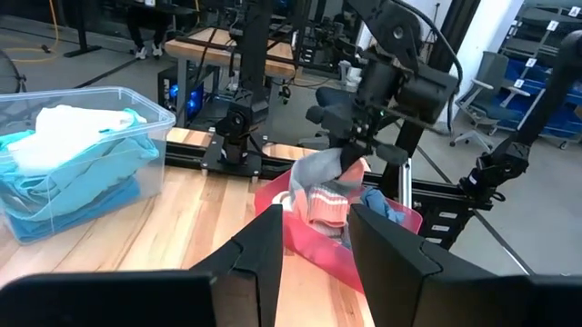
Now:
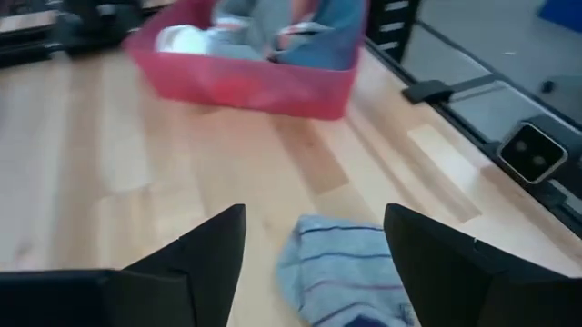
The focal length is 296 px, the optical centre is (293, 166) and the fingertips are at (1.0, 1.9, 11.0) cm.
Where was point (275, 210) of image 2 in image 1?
out of view
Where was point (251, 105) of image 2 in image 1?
[315, 261]
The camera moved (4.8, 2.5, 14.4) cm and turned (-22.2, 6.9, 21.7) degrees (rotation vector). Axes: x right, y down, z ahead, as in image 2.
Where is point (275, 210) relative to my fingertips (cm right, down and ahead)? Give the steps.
In image 1: out of view, so can't triangulate
Depth by eye ≈ 25.7 cm
Right of the camera = (x - centre x) · depth / focal length = (275 - 293) · 25.7 / 296 = -1.6 cm
Down from the camera = (y - centre y) · depth / focal length = (210 - 166) · 25.7 / 296 = 3.8 cm
Offset = (right, down, depth) - fingertips = (-1.6, 3.8, 25.7) - (1.0, 1.9, 11.0) = (-2.6, 1.9, 14.7) cm
Is that point where the fingertips would close? no
